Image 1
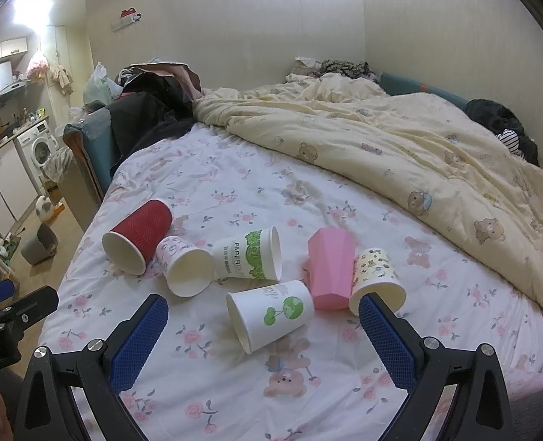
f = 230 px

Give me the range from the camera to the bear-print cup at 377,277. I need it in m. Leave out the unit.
0.231
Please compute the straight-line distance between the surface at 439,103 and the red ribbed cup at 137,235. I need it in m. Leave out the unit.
1.004
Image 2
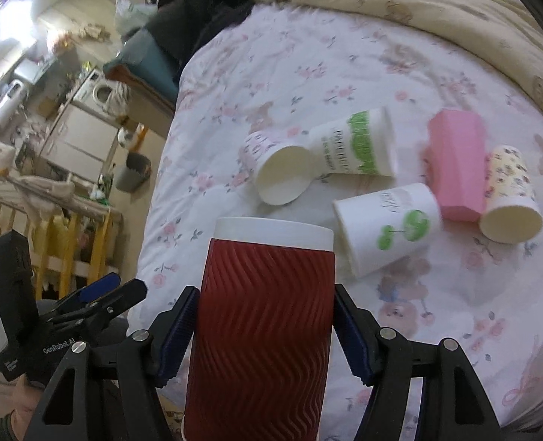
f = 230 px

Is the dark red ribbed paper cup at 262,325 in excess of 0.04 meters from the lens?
Yes
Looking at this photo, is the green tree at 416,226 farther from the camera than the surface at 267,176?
No
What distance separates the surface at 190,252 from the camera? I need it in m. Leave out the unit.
0.302
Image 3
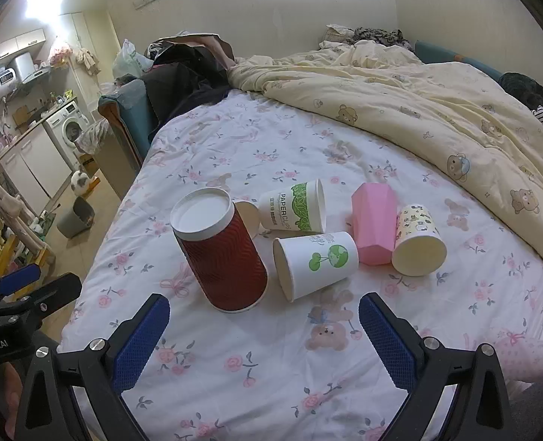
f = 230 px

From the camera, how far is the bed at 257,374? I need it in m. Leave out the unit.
0.194
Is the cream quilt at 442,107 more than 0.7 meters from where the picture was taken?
No
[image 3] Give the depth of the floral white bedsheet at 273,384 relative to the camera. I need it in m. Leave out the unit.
0.183
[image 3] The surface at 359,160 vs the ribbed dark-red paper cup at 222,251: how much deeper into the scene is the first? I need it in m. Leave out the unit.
0.219
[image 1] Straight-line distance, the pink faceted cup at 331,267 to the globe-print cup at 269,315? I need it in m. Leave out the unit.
0.100
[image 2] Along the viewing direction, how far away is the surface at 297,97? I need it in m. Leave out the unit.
0.317
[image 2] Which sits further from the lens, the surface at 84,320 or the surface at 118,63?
surface at 118,63
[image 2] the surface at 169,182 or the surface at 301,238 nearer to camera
surface at 301,238
